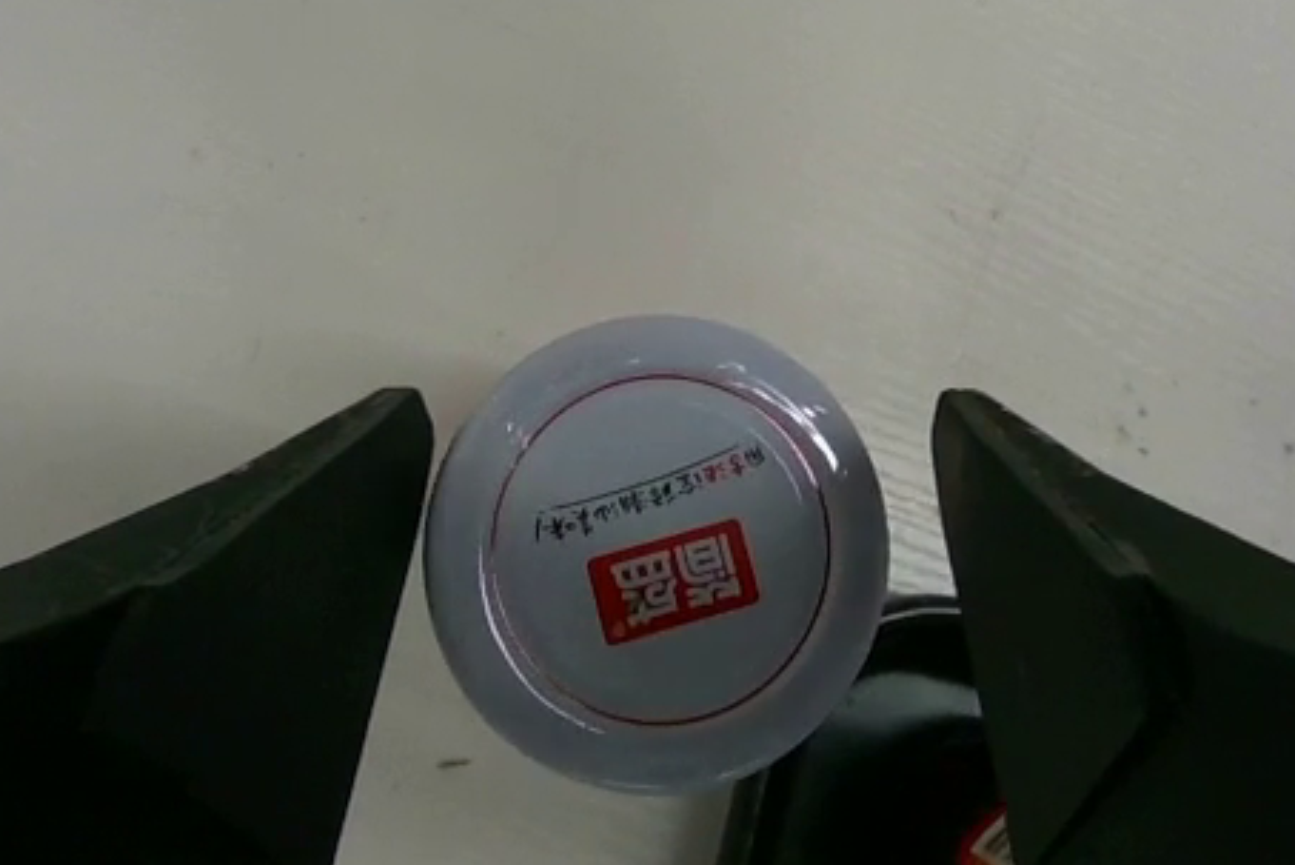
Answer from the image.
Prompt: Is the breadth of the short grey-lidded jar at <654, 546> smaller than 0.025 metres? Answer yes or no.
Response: no

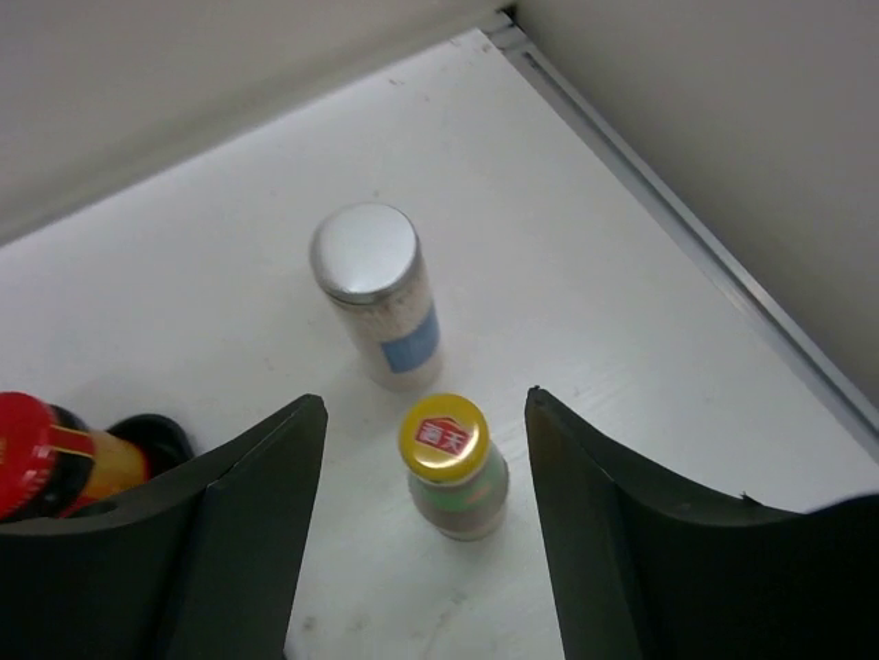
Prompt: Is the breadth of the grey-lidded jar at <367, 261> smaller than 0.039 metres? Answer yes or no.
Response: no

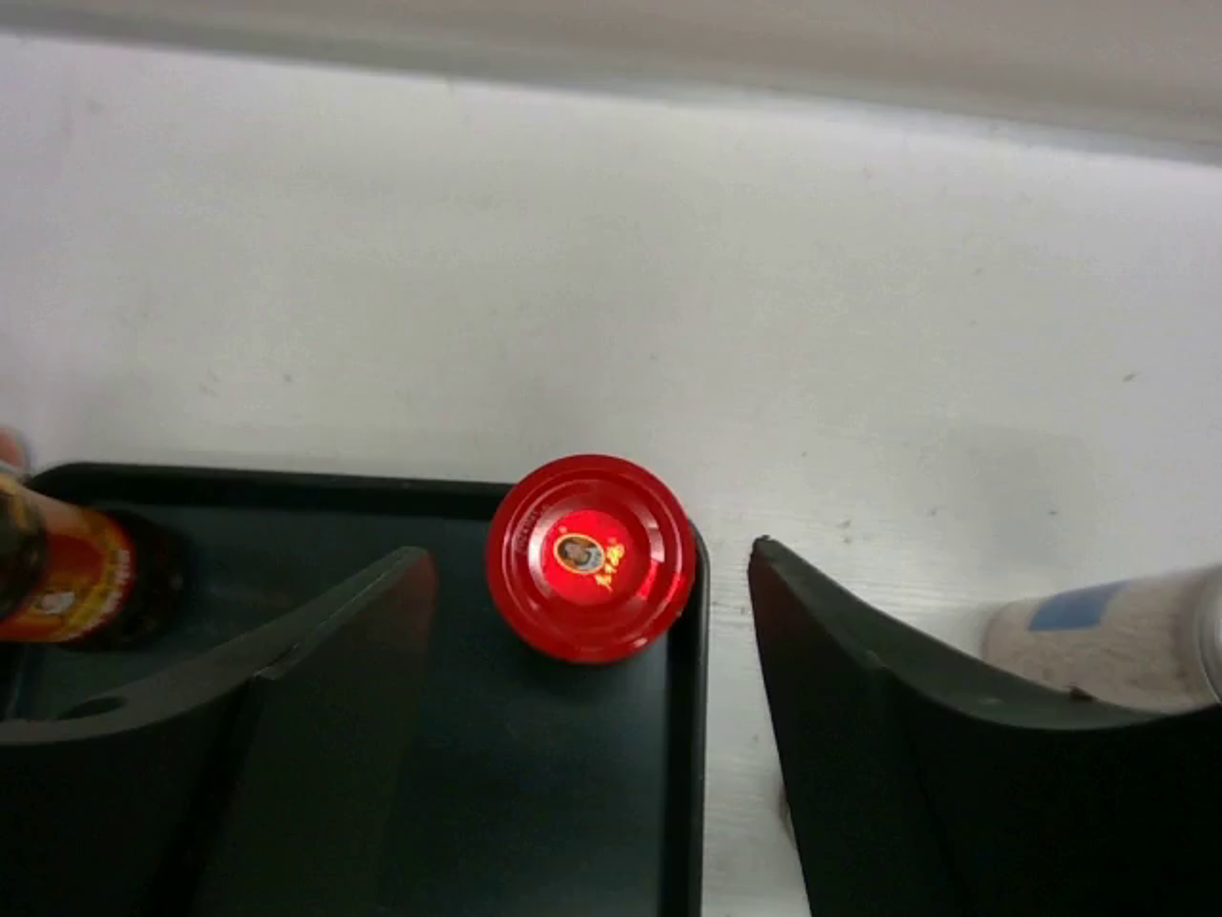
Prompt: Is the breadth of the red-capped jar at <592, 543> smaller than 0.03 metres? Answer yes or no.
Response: no

